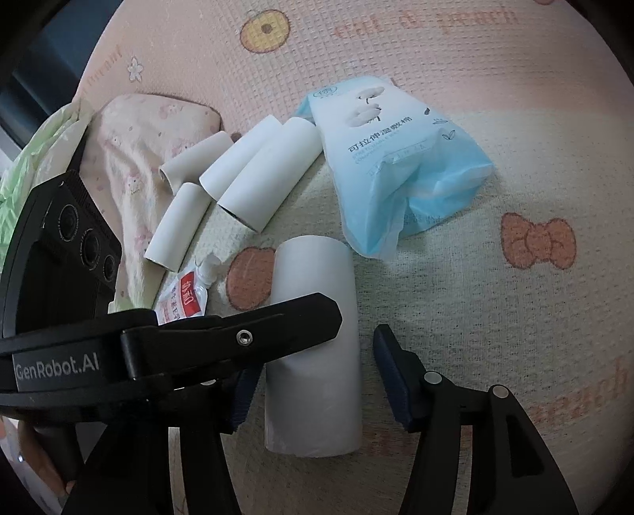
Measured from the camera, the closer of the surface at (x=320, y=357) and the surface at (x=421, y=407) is the surface at (x=421, y=407).
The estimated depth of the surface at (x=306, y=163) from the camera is 19.4 cm.
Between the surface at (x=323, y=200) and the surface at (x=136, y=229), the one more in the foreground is the surface at (x=323, y=200).
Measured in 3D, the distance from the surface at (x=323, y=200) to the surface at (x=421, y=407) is 14.9 cm.
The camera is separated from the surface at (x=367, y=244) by 11.3 cm.
